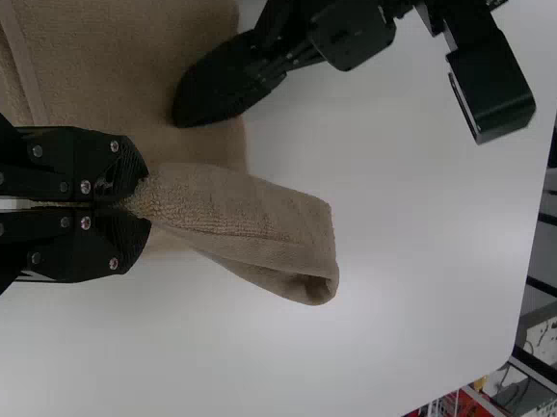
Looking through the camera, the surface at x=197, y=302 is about 14.9in away.
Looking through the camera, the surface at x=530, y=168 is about 21.4in away.
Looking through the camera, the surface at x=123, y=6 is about 10.7in away.
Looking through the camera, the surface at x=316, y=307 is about 17.5in away.
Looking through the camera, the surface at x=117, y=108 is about 11.4in away.
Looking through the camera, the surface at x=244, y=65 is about 10.4in away.
